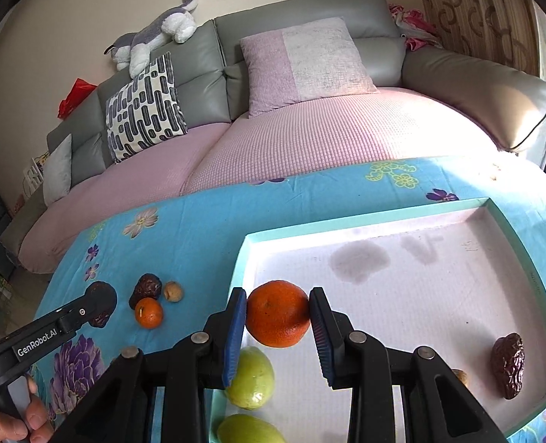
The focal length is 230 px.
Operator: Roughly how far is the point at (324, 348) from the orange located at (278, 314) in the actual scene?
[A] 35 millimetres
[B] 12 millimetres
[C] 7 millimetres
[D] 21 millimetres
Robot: [A]
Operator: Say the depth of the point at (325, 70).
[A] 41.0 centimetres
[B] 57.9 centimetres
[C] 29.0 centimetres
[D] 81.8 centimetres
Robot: [B]
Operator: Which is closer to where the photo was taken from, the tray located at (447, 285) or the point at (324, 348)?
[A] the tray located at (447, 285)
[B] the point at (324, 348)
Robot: [B]
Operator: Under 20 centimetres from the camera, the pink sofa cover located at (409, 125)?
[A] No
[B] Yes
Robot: [A]
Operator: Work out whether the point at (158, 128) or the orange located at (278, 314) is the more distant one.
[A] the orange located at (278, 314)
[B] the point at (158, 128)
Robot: [B]
